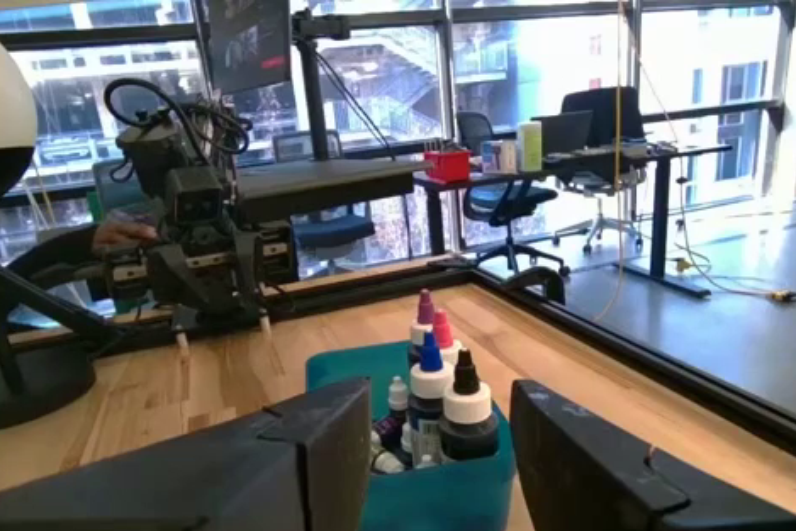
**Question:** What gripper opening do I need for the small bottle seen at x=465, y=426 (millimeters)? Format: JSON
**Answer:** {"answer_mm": 26}

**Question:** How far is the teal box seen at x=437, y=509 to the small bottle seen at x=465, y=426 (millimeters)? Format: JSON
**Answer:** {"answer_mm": 50}

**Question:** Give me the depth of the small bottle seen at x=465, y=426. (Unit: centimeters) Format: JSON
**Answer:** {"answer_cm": 31.2}

